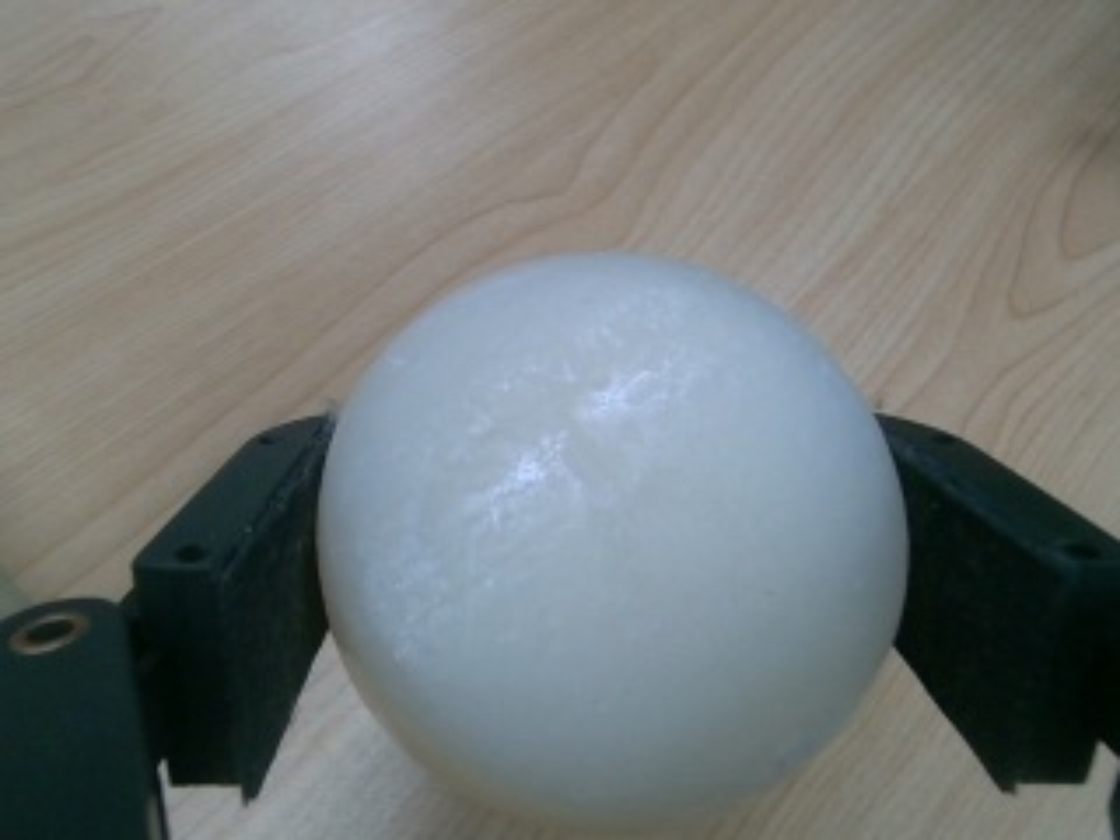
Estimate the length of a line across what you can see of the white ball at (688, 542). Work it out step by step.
Real size ≈ 5.9 cm
Edges: (320, 542), (904, 542)
Apparent size = 904 - 320 = 584 px
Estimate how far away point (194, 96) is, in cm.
24.1
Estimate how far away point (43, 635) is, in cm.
6.5
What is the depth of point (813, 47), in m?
0.250
